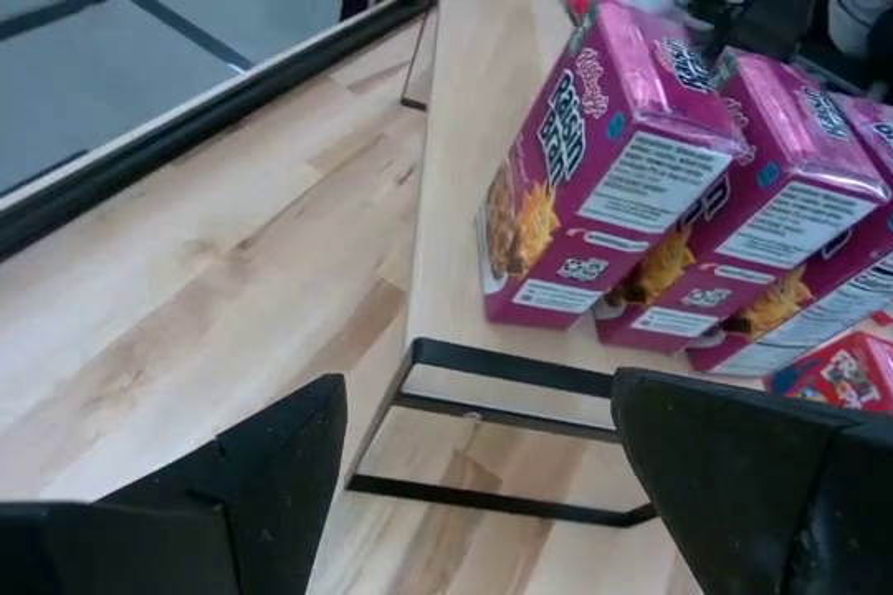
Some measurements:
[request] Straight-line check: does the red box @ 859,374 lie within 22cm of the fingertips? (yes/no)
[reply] no
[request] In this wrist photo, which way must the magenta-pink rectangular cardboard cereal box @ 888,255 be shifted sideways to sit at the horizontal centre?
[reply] left
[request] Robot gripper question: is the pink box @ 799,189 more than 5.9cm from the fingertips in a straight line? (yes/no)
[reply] yes
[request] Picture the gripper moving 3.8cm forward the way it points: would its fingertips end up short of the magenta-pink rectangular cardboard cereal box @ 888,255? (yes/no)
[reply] yes
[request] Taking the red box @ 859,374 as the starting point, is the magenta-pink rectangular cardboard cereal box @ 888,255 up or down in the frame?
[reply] up
